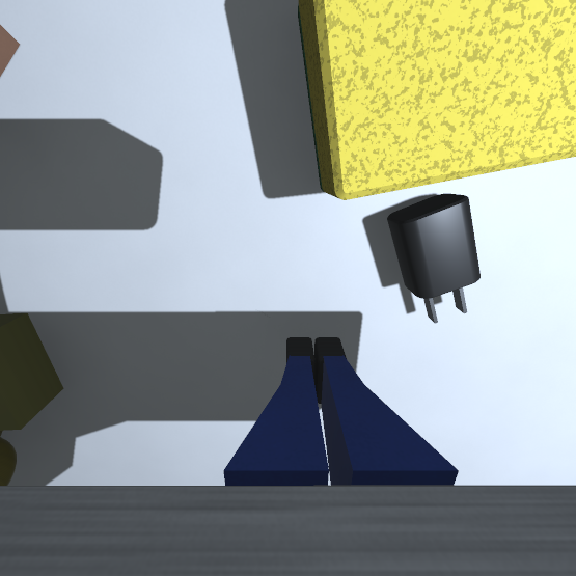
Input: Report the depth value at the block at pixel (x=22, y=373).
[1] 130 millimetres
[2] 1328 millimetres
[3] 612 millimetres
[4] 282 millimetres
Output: 1
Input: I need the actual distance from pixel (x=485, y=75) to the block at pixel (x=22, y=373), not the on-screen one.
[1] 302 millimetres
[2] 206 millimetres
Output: 2
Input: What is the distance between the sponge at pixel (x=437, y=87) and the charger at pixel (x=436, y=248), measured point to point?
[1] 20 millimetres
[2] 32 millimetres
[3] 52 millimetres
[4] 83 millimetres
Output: 3
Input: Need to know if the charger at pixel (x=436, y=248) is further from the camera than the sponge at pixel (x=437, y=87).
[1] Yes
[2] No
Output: 1
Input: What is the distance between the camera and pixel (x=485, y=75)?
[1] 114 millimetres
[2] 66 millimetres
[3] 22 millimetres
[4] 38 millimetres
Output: 2
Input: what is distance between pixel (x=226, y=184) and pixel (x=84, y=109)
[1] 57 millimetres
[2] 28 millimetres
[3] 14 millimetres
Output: 1
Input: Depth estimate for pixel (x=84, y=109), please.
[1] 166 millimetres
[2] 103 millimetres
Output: 2
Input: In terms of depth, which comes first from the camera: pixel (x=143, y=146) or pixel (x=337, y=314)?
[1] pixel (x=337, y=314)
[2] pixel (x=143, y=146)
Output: 2
